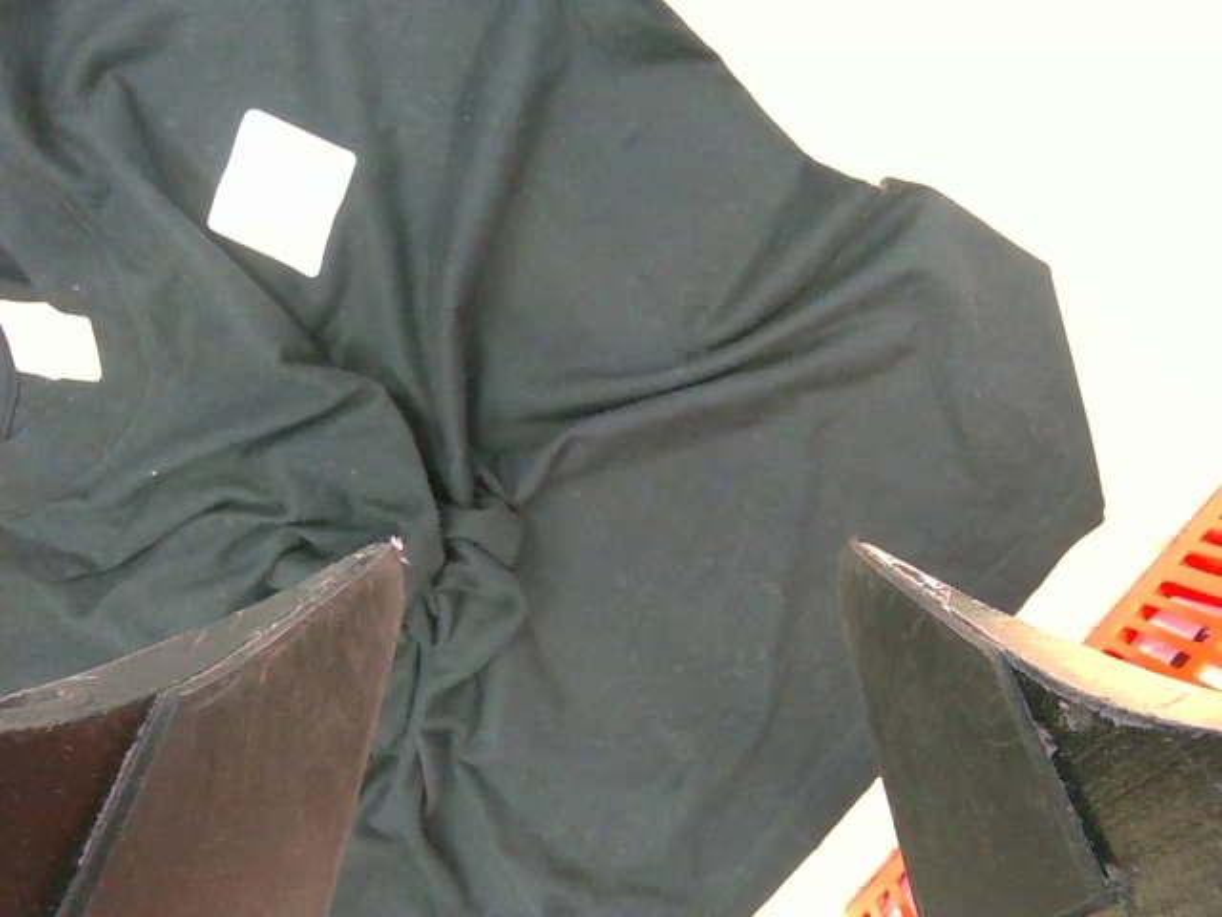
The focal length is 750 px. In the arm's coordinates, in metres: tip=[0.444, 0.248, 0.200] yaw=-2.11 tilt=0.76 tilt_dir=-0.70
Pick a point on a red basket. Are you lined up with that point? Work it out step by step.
Red basket: pixel (1171, 614)
Where the gripper would land if lowered straight down: (562, 462)
Error right in the picture ≈ 0.287 m
Error up in the picture ≈ -0.076 m
Picture right, in the arm's axes = (cos(yaw), sin(yaw)) = (cos(-2.11), sin(-2.11)) = (-0.513, -0.858)
Picture up, in the arm's axes = (-sin(yaw), cos(yaw)) = (0.858, -0.513)
Move = error right * picture right + error up * picture up = 0.287 * (-0.513, -0.858) + (-0.076) * (0.858, -0.513) = (-0.212, -0.207) m
New position = tip + move = (0.444, 0.248) + (-0.212, -0.207) = (0.232, 0.041) m
Length of the move = sqrt((-0.212)^2 + (-0.207)^2) = 0.296 m
Lined up (within 0.02 m)? 0.296 >= 0.02, so no
